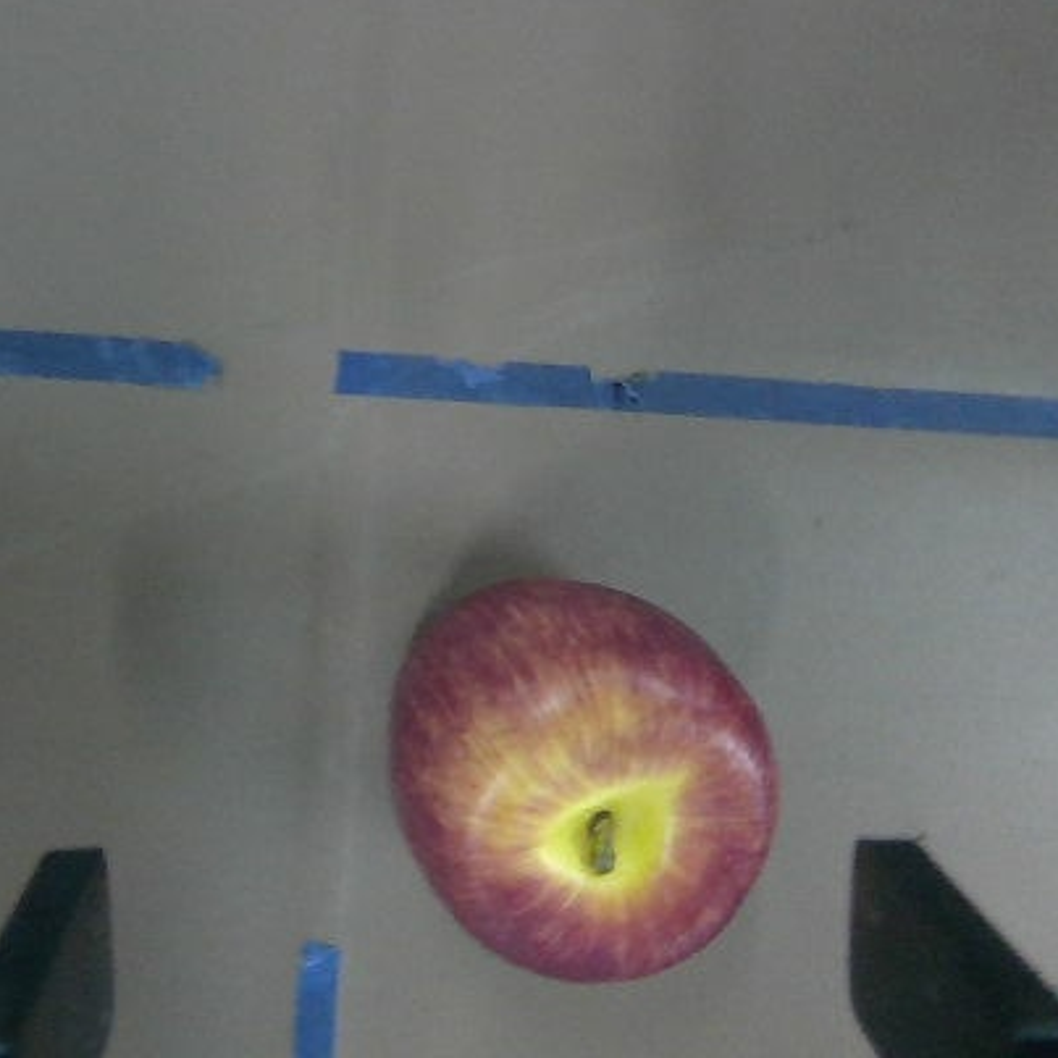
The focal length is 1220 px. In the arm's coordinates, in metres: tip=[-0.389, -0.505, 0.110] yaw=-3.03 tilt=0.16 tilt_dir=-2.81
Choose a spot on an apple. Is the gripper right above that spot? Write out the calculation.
Apple: pixel (584, 757)
Spot straight below the gripper: (353, 640)
Offset right in the picture ≈ 0.035 m
Offset up in the picture ≈ -0.008 m
Picture right, in the arm's axes = (cos(yaw), sin(yaw)) = (cos(-3.03), sin(-3.03)) = (-0.994, -0.111)
Picture up, in the arm's axes = (-sin(yaw), cos(yaw)) = (0.111, -0.994)
Move = offset right · picture right + offset up · picture up = 0.035 · (-0.994, -0.111) + (-0.008) · (0.111, -0.994) = (-0.036, 0.004) m
Target = tip + move = (-0.389, -0.505) + (-0.036, 0.004) = (-0.425, -0.501) m
Length of the move = √((-0.036)² + 0.004²) = 0.036 m
Lined up (within 0.02 m)? 0.036 ≥ 0.02, so no
